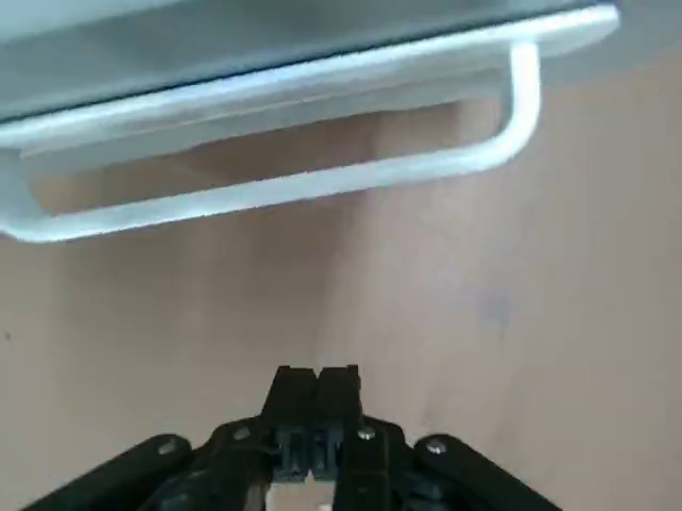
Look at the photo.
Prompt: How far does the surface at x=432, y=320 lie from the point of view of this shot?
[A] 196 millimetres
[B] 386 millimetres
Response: B

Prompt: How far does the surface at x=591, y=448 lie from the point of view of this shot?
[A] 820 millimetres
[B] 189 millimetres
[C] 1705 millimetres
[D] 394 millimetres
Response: D

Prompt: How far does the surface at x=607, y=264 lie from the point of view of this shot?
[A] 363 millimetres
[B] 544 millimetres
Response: A

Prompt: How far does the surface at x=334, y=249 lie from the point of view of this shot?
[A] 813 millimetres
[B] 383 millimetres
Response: B

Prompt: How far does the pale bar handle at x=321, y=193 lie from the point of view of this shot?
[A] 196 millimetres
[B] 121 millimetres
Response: B

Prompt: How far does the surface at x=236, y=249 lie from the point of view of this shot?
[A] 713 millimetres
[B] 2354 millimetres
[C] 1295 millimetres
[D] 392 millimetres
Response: D

